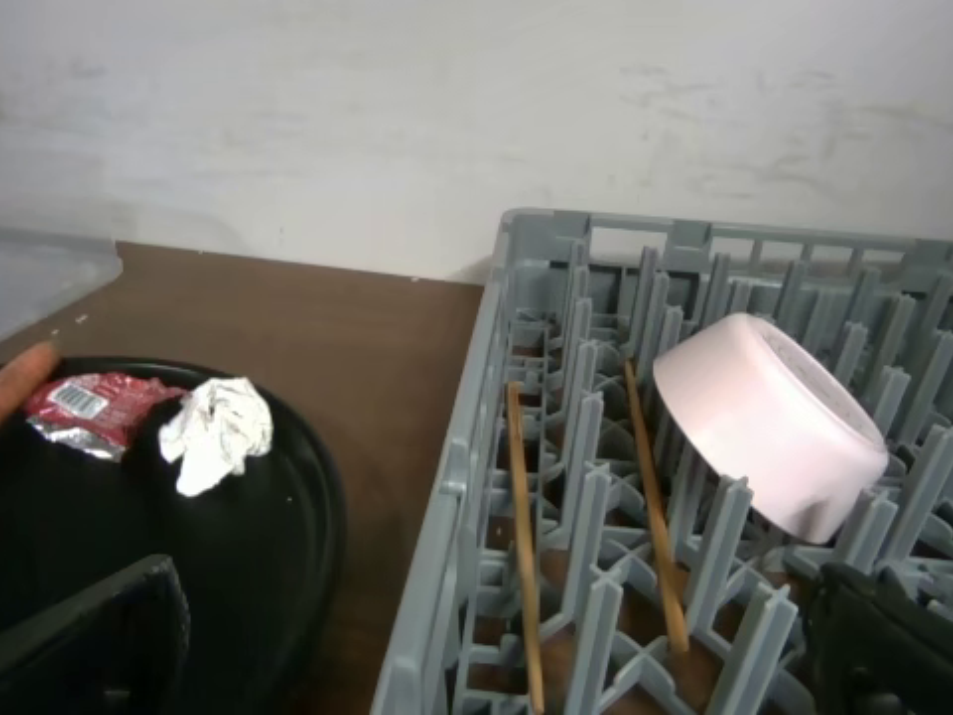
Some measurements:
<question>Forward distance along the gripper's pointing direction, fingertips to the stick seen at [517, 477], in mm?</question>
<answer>Approximately 227mm</answer>
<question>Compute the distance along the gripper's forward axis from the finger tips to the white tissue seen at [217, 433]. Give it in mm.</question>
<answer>Approximately 248mm</answer>
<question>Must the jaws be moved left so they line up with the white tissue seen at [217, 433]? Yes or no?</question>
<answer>Yes</answer>
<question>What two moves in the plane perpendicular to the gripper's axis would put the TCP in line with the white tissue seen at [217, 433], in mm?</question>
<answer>Left by 158mm / down by 126mm</answer>
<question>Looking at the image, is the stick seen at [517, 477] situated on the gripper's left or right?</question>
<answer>Right</answer>
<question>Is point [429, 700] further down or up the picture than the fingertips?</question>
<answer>Down</answer>
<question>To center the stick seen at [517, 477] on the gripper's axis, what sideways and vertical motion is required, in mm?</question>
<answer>Right by 15mm / down by 140mm</answer>
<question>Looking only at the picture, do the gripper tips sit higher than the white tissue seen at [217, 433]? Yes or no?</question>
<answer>No</answer>
